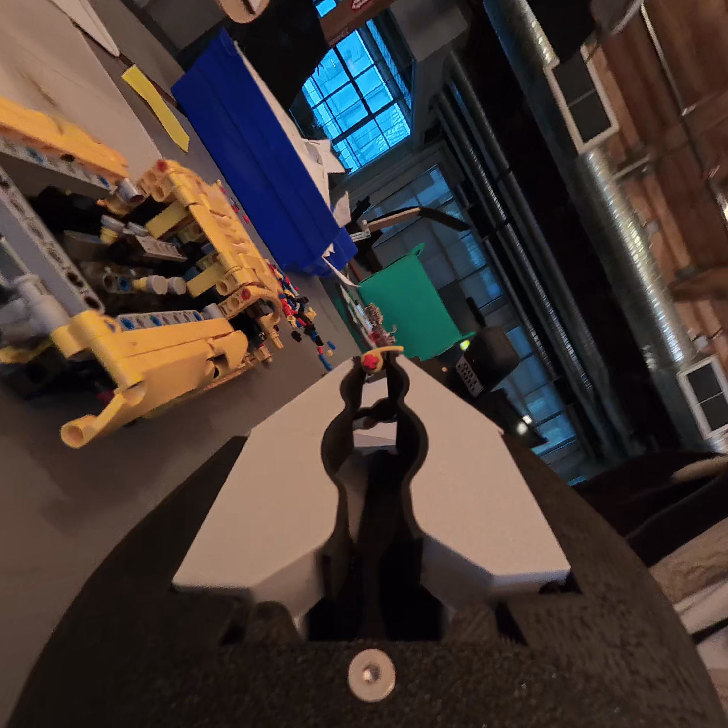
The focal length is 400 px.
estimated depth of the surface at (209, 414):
23 cm
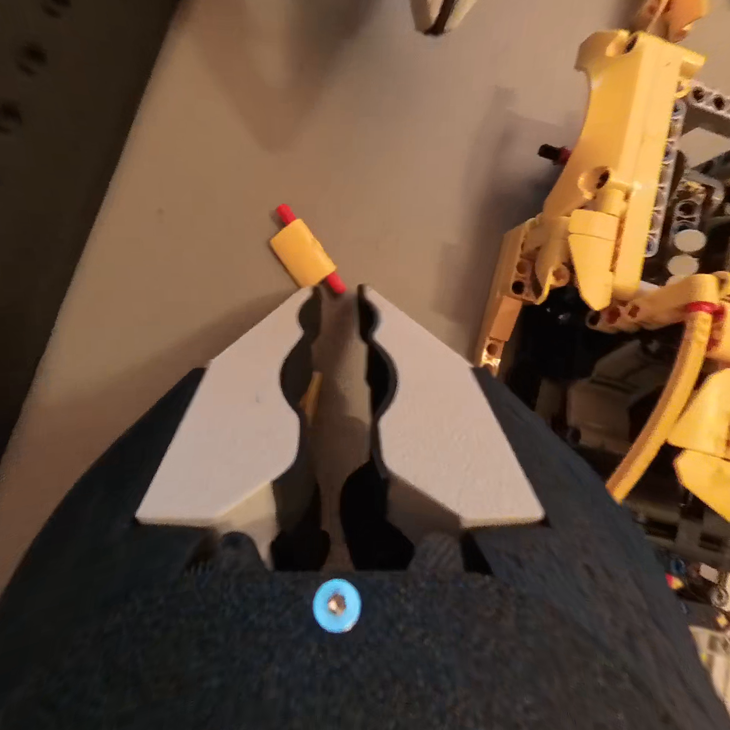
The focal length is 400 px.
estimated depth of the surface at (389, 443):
8 cm
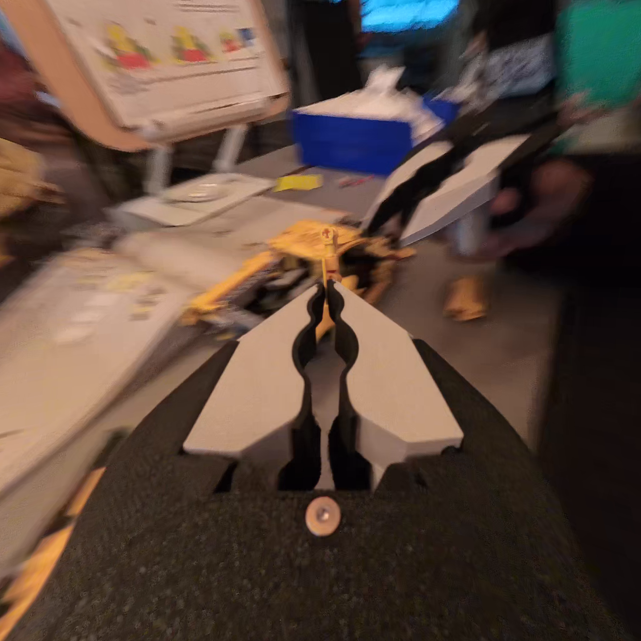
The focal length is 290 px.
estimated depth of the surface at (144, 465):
6 cm
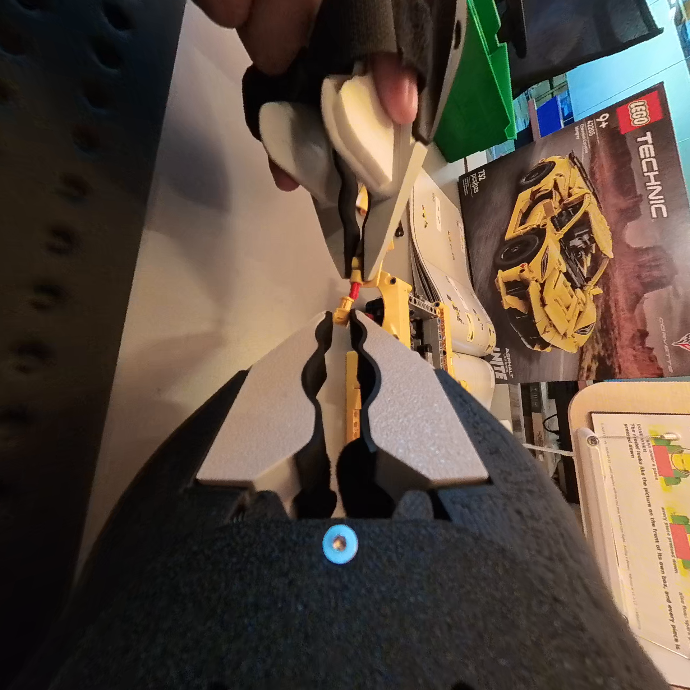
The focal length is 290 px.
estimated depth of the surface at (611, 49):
86 cm
